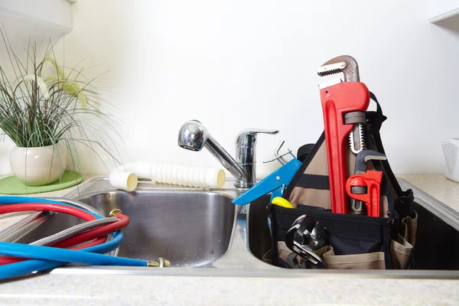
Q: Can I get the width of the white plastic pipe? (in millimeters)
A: 55
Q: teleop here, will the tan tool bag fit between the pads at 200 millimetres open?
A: no
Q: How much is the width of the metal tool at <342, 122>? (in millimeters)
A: 84
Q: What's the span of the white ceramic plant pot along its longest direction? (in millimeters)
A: 148
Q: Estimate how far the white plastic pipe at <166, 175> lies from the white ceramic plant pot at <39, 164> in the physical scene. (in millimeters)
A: 342
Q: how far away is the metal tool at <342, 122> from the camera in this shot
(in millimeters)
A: 1035
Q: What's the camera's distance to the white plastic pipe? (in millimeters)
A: 1387
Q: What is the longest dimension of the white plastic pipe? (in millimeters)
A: 314
